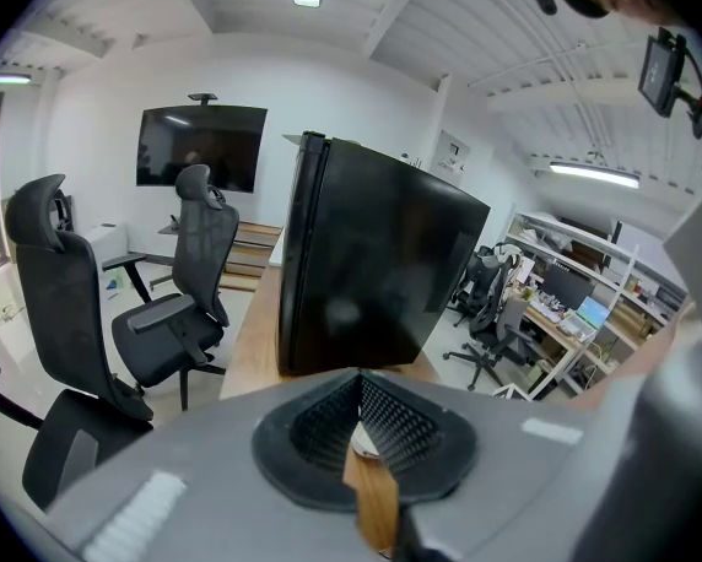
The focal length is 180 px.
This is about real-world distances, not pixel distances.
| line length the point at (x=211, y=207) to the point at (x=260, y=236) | 1.2 meters |
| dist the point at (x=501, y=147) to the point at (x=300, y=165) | 3.1 meters |
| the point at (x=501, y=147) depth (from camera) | 1.8 meters |
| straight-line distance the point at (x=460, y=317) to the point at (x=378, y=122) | 2.7 meters |
